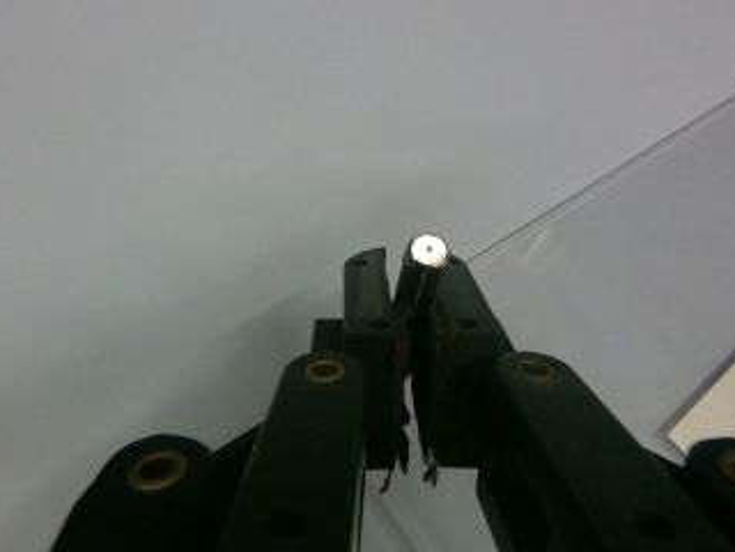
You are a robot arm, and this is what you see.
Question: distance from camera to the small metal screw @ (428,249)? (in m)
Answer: Somewhere near 0.088 meters.

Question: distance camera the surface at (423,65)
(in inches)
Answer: 7.3 inches, roughly.

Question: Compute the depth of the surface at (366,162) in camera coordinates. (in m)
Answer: The camera is 0.164 meters from the surface at (366,162).

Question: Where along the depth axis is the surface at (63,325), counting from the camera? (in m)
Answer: It's 0.133 meters away.

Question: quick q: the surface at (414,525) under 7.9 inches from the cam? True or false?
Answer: True.

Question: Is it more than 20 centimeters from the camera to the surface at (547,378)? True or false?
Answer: False.

